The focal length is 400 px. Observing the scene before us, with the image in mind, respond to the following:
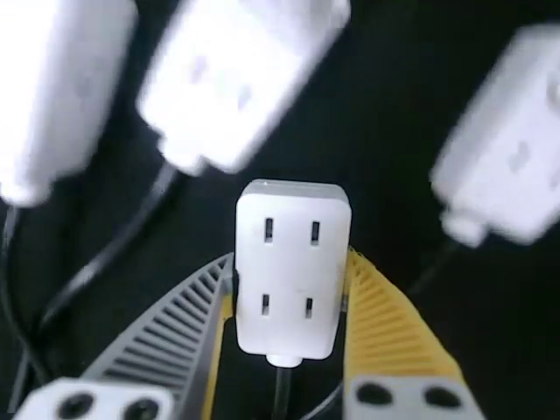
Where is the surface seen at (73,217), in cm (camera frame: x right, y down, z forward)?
(-5.7, 0.4, 11.6)

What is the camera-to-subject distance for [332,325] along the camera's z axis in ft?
0.40

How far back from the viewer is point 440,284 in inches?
5.00

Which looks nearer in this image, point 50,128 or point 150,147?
point 50,128

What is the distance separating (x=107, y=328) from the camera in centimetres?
13.3

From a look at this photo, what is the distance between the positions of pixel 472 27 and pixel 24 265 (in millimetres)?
141

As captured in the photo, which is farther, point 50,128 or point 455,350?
point 455,350

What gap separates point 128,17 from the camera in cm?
9.3

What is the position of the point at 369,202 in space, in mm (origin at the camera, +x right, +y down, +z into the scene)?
(29, -1, 115)

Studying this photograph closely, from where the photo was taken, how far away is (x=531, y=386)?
0.478 ft

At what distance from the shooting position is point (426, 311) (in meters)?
0.13

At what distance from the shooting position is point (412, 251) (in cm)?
12.2

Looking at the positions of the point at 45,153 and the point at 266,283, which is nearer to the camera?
the point at 45,153

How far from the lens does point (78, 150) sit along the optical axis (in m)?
0.10

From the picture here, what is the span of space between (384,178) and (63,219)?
9.3cm

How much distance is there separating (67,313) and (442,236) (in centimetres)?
12.1

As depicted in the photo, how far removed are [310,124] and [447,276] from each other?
0.07m
